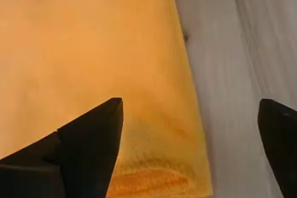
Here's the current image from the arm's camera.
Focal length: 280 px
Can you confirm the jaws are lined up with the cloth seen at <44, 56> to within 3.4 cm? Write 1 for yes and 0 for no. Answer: 0
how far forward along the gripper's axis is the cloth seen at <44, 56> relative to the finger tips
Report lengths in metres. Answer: 0.051
